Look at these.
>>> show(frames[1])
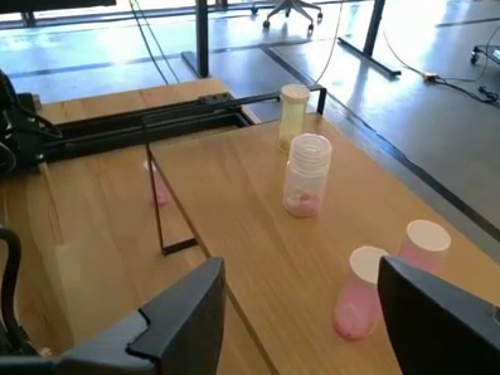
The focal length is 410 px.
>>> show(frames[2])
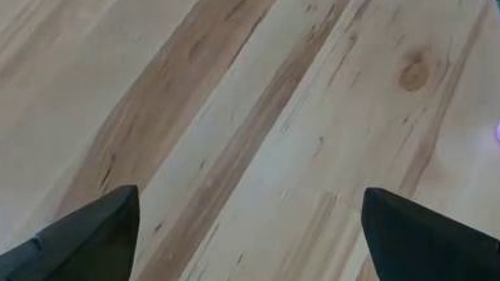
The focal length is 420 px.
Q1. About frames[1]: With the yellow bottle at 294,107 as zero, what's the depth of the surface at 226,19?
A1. 3.36 m

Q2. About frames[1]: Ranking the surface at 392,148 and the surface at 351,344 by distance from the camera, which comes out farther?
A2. The surface at 392,148

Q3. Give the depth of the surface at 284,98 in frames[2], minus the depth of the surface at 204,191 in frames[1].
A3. -0.08 m

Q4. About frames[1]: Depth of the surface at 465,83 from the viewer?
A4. 2.95 m

